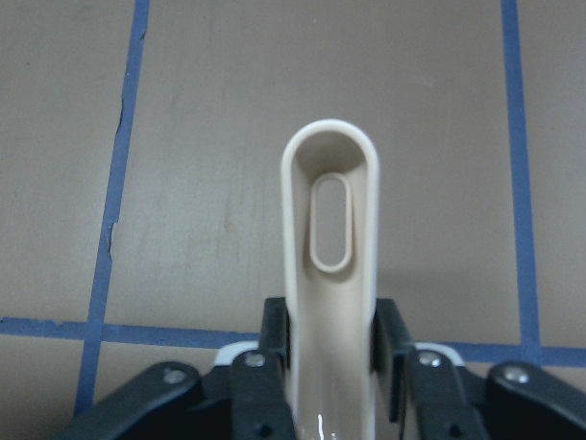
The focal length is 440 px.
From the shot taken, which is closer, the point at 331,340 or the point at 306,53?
the point at 331,340

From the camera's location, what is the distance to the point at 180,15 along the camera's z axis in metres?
0.322

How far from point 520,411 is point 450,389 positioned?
0.73 inches

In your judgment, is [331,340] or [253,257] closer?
[331,340]

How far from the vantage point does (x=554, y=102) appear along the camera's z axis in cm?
27.7

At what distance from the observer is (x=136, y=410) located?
0.088 m

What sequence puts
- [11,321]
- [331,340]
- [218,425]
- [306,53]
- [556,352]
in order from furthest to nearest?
[306,53] > [11,321] > [556,352] > [331,340] > [218,425]

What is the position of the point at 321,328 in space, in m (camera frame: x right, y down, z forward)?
(0.010, 0.040, 0.164)

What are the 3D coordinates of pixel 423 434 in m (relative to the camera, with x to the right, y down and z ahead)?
(0.023, 0.039, 0.080)

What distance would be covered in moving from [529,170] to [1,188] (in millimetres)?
337

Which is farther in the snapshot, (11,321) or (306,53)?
(306,53)

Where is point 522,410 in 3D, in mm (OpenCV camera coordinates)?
(50, 42, 97)

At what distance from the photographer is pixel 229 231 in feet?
0.892

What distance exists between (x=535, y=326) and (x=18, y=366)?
0.961ft

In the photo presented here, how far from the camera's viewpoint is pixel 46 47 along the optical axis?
0.325 meters

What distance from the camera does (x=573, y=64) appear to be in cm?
28.3

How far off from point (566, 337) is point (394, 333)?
6.46 inches

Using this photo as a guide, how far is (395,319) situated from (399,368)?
0.022m

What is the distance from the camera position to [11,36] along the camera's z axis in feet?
1.089

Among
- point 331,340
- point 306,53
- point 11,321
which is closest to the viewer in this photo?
point 331,340

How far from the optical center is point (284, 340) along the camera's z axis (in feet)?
0.403

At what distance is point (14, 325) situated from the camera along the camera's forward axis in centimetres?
26.6

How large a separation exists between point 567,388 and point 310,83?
243 millimetres
